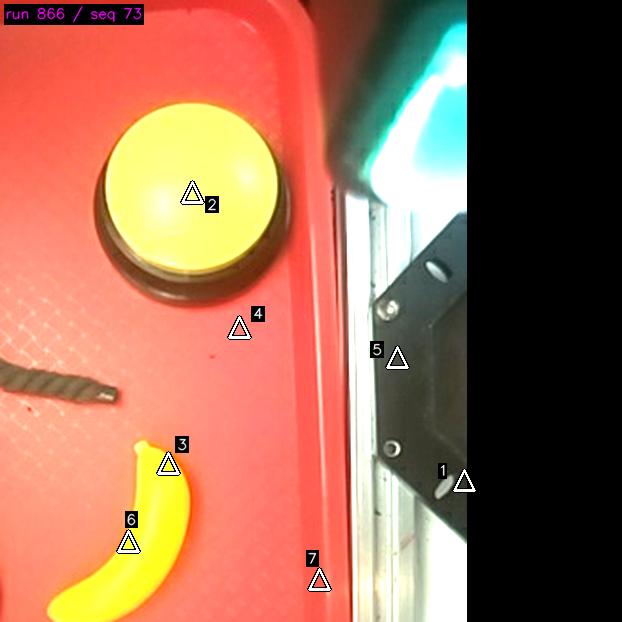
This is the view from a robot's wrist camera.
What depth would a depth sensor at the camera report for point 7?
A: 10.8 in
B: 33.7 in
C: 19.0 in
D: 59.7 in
A
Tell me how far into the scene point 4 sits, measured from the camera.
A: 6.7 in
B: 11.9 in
B
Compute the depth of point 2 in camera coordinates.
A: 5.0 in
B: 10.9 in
B
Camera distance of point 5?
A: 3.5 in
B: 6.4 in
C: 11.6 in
C
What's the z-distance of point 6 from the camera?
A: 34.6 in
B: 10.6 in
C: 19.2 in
B
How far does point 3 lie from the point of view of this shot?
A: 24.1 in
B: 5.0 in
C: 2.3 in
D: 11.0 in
D
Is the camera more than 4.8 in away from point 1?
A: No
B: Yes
B
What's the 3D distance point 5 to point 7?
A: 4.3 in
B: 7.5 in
A
